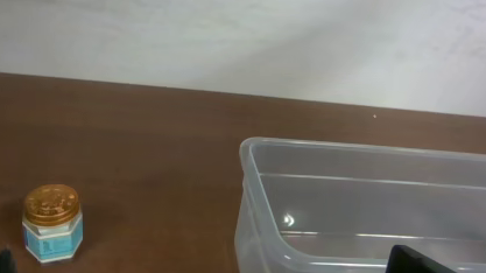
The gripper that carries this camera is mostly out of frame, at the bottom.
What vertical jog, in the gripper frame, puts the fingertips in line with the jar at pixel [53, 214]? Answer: 10.2 cm down.
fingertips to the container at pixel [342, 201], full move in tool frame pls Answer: 12.7 cm right, 13.8 cm down, 21.7 cm forward.
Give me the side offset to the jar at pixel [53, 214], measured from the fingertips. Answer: 11.1 cm left.
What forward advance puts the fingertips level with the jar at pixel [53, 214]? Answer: 15.1 cm.
